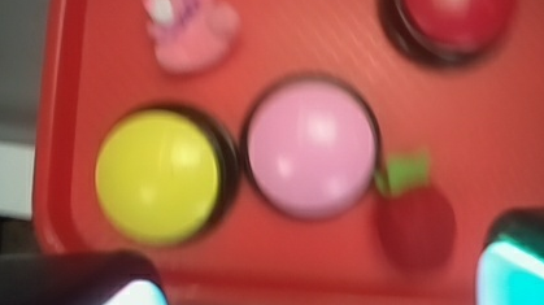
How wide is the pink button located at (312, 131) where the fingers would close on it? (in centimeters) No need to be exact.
Close to 7 cm.
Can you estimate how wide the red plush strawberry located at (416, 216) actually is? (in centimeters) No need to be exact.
Approximately 5 cm.
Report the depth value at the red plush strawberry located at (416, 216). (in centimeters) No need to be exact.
Somewhere near 24 cm.
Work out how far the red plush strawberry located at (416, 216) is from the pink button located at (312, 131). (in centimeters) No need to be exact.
About 8 cm apart.
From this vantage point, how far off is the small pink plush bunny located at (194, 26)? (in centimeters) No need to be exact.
Close to 24 cm.
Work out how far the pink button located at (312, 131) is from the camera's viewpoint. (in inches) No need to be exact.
Estimated at 9 in.
